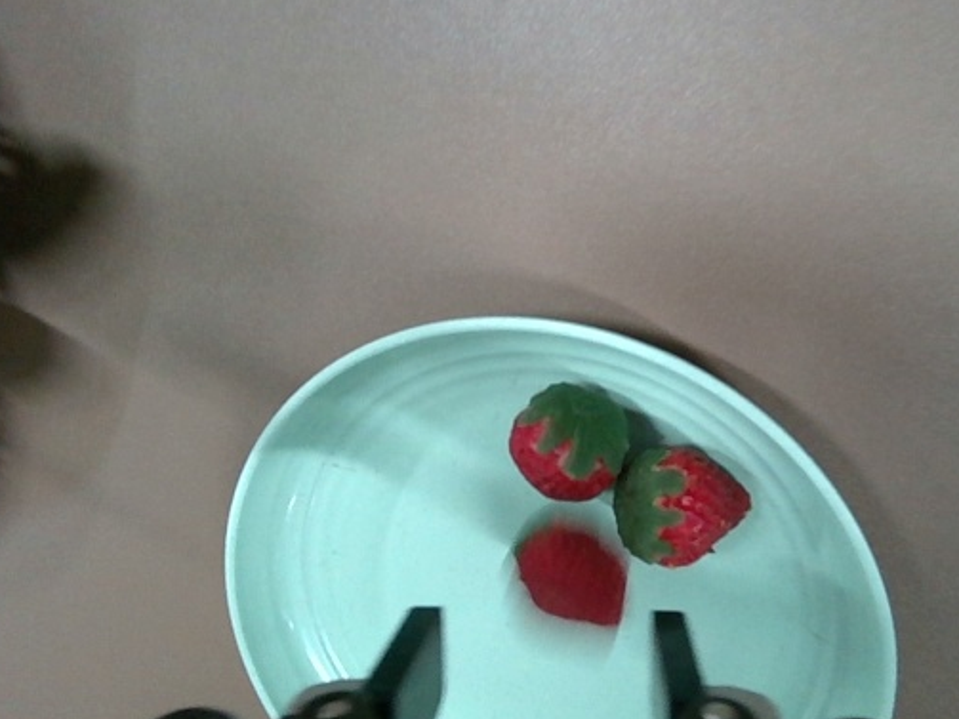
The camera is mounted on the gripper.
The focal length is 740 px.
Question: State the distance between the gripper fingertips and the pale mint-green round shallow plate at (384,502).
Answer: 95 millimeters.

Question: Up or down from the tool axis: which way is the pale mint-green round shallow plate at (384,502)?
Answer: Up.

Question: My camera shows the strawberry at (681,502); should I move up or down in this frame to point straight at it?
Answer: Up.

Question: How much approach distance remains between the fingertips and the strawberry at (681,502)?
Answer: 23 millimeters.

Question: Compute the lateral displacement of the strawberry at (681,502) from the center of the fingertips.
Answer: Right 33 millimeters.

